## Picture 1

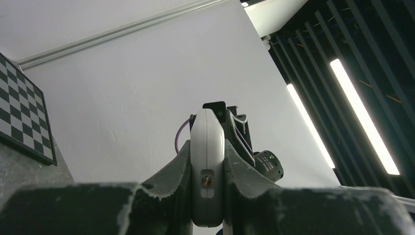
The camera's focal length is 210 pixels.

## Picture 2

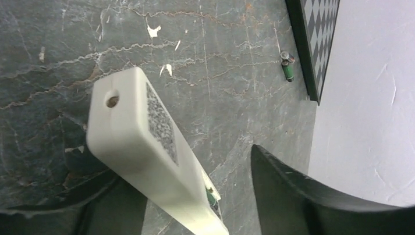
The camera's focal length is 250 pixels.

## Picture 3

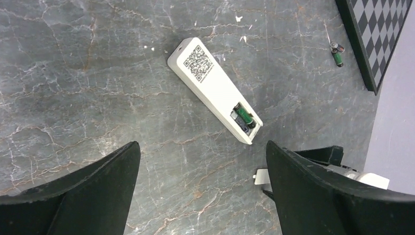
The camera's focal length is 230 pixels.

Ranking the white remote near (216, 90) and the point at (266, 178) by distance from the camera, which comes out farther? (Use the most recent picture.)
point at (266, 178)
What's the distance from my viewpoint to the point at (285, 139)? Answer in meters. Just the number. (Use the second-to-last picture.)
0.42
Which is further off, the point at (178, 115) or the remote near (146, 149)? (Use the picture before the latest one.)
point at (178, 115)
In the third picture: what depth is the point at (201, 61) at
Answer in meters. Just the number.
0.22
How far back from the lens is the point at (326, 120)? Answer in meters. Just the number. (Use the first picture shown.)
2.34
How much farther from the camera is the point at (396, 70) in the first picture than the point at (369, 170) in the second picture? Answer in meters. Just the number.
1.06
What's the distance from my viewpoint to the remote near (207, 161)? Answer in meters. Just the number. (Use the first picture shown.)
0.10
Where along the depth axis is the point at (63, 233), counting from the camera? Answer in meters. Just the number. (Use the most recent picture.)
0.07
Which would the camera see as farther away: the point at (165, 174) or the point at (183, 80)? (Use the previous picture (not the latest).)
point at (183, 80)
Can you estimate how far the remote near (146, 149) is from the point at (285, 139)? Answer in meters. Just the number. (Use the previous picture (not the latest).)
0.37
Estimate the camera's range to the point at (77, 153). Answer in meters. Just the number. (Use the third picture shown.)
0.19
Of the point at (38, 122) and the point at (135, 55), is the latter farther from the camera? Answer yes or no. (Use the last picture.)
Yes
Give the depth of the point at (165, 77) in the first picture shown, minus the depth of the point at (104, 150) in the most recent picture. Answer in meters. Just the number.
0.66
